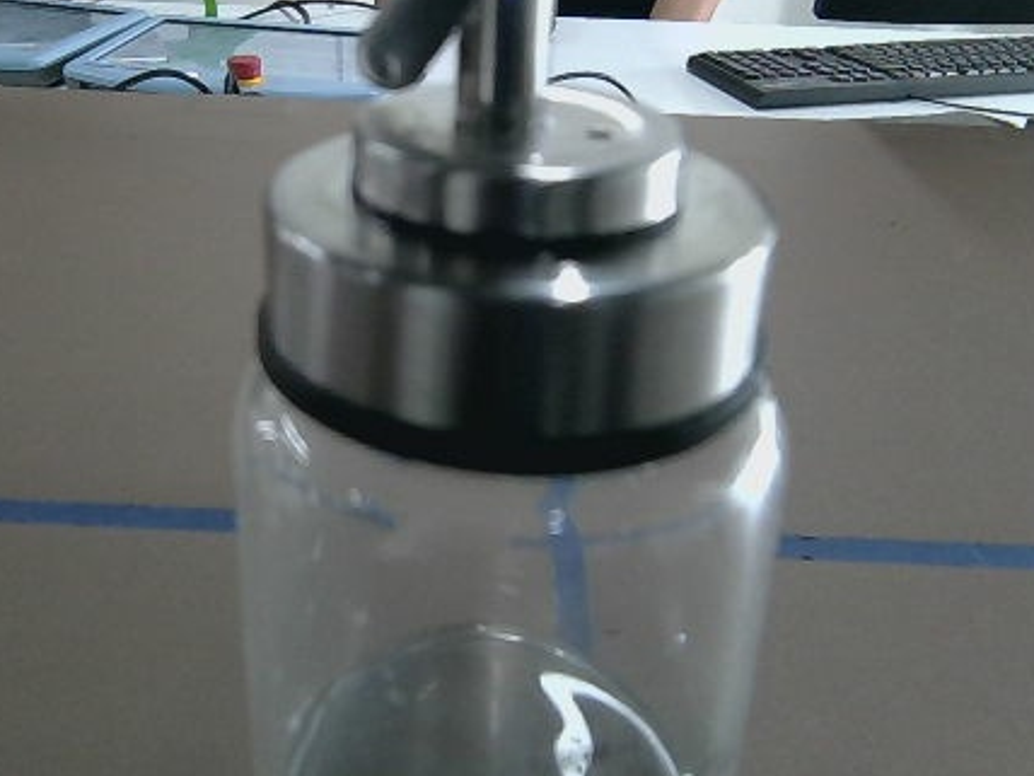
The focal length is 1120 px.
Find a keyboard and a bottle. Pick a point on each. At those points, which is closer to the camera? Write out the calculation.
Keyboard: at (1013, 64), depth ≈ 112.2 cm
Bottle: at (513, 438), depth ≈ 9.6 cm
Depths: 9.6 < 112.2
Answer: bottle
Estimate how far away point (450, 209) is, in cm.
9.8
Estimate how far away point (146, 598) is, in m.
0.293
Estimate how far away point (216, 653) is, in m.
0.276
